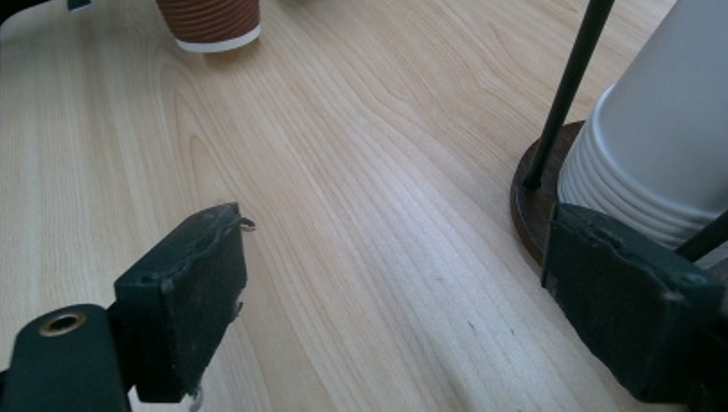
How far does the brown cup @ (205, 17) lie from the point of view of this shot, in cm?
24.7 cm

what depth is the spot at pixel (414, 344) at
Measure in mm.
173 mm

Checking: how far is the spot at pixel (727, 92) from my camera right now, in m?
0.105 m

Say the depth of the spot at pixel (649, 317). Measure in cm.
6.5 cm

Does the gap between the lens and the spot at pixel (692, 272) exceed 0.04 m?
Yes

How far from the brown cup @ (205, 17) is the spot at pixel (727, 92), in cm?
26.1 cm

